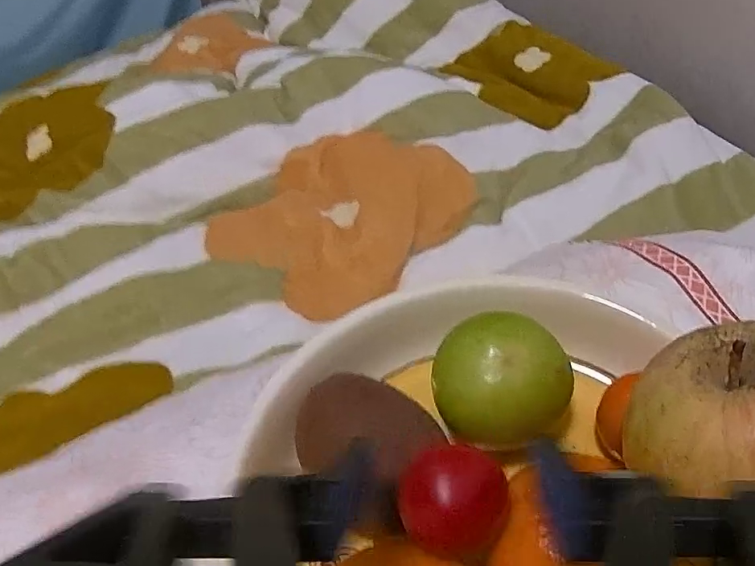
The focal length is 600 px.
- Sliding the green fruit seen at (502, 380) straight sideways out of the frame, which way is the shorter trip, left or right?
= right
- Rejecting the object shown higher in the frame, which of the green fruit seen at (502, 380) or the small red fruit seen at (453, 497) would be chosen?
= the small red fruit
